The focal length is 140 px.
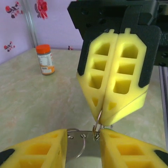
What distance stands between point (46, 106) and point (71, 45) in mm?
523

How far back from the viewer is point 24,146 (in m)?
0.067

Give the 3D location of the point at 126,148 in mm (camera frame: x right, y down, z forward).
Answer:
(22, 34, 73)

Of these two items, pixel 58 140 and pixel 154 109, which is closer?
pixel 58 140

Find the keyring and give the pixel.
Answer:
(84, 142)

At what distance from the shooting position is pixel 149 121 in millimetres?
316

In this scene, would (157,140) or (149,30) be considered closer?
(149,30)

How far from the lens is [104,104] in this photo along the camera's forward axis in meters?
0.094

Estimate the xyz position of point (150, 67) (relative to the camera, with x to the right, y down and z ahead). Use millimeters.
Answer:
(41, -10, 86)

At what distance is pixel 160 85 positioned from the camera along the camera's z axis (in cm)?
42.9

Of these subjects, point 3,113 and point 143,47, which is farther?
point 3,113

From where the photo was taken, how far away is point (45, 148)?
2.83 inches

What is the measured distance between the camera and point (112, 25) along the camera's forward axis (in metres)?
0.102

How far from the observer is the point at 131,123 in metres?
0.317

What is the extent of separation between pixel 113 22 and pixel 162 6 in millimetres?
37

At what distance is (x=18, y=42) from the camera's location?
0.785 meters

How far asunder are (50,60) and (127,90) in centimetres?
45.9

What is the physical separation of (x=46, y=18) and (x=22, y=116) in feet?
2.054
